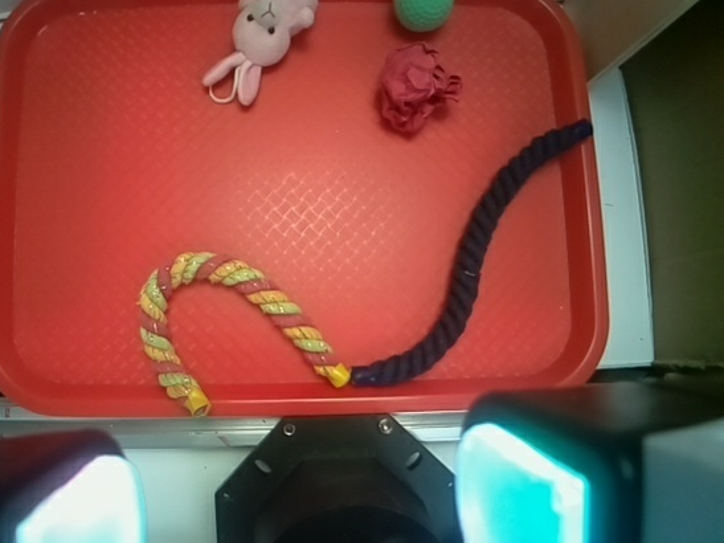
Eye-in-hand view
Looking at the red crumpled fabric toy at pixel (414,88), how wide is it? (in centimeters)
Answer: 4.4 centimeters
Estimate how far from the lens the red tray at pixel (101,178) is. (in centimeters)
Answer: 27.9 centimeters
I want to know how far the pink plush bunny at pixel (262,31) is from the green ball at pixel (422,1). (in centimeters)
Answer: 10.4 centimeters
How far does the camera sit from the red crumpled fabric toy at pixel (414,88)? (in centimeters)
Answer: 24.6 centimeters
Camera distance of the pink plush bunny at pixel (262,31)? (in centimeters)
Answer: 26.1 centimeters
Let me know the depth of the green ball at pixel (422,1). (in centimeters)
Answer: 26.5 centimeters
